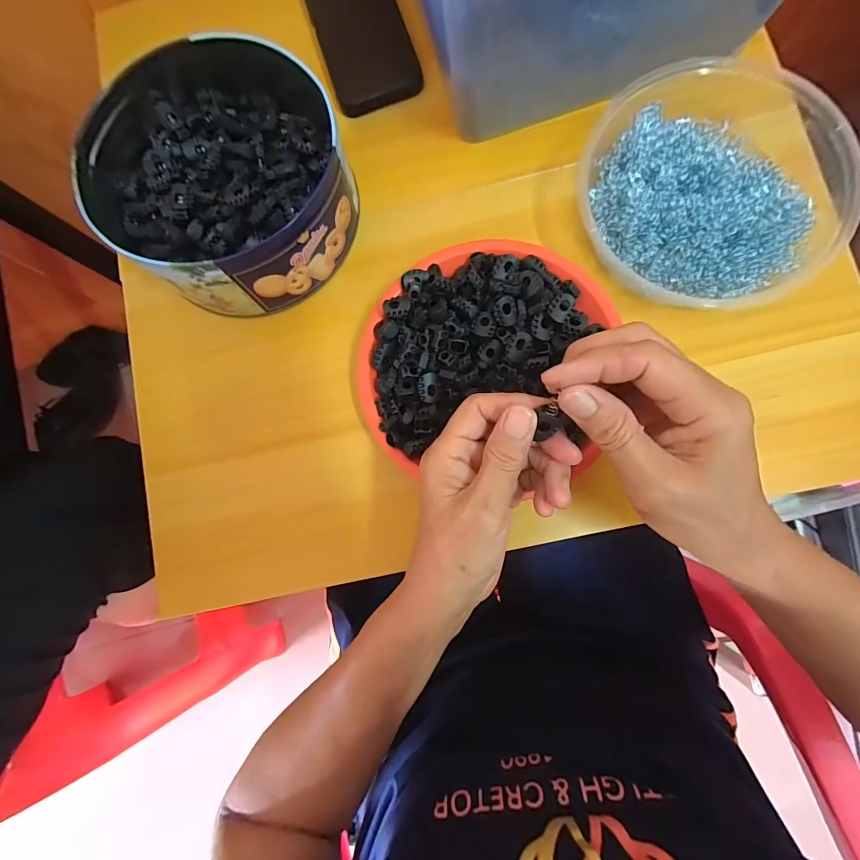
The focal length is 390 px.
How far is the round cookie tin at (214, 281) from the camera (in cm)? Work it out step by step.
Opposite edges: (71, 182), (355, 182)
True size: about 23.2 cm
Apparent size = 355 - 71 = 284 px
Depth = focal length * true size / apparent size = 390 * 23.2 / 284 = 31.9 cm
